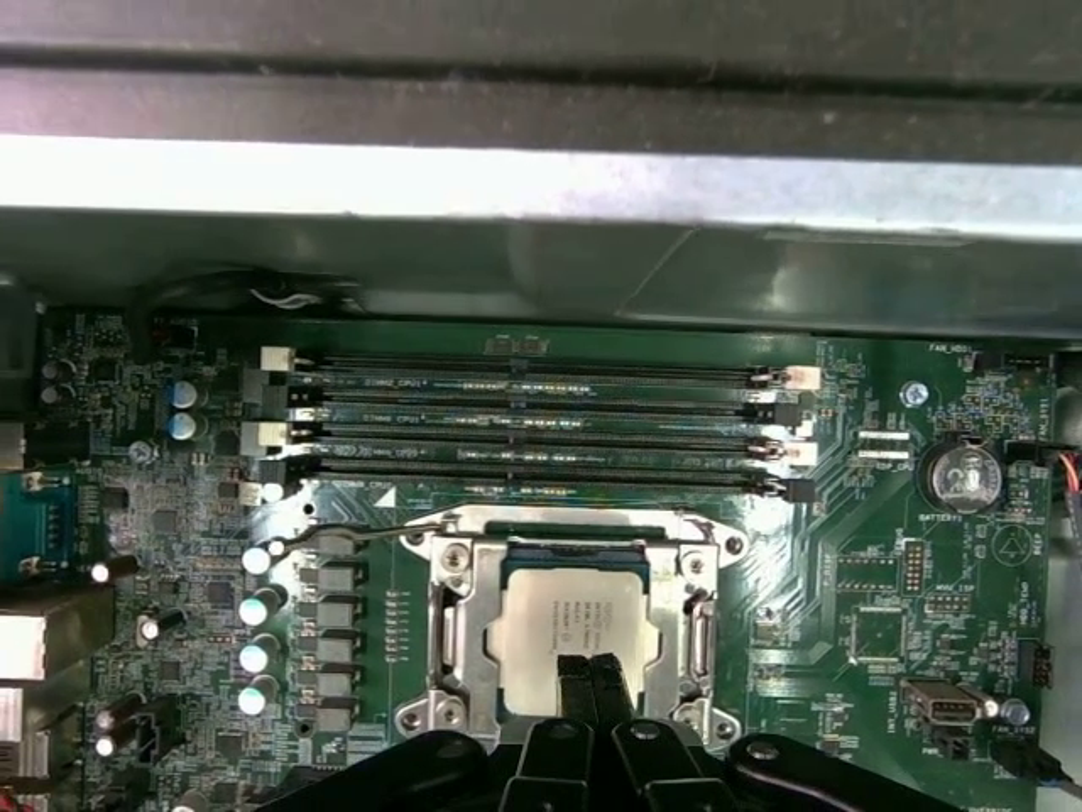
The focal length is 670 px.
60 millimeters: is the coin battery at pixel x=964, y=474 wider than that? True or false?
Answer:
False.
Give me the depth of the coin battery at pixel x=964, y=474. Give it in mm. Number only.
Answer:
193
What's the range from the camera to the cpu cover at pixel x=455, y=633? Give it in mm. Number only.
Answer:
192
